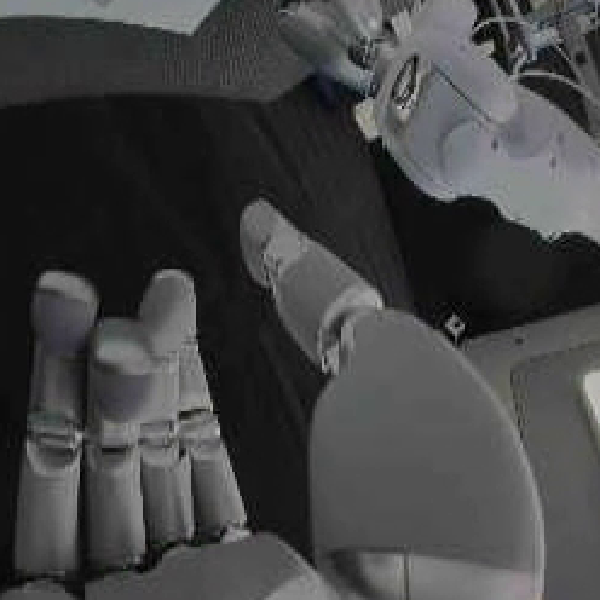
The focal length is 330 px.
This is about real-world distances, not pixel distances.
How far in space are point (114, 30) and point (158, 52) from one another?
0.087 m

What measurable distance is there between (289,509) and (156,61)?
2.705 ft

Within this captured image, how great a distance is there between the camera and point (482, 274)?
9.455 feet

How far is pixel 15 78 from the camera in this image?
0.685 feet

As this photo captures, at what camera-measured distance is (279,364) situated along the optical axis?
0.901 meters

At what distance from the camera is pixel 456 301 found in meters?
3.046

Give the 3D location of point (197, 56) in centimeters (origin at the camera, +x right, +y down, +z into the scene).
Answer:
(-13.7, -28.4, 40.9)

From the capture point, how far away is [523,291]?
280.3cm

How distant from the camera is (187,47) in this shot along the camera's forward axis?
0.372 metres

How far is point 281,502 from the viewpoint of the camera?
2.510 feet

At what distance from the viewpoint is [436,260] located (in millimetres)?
2985

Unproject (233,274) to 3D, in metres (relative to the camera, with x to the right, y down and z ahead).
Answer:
(-0.173, -0.055, 0.840)

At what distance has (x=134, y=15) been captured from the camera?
25.5 cm

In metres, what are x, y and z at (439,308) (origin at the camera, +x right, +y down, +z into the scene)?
(1.390, 0.044, 3.122)
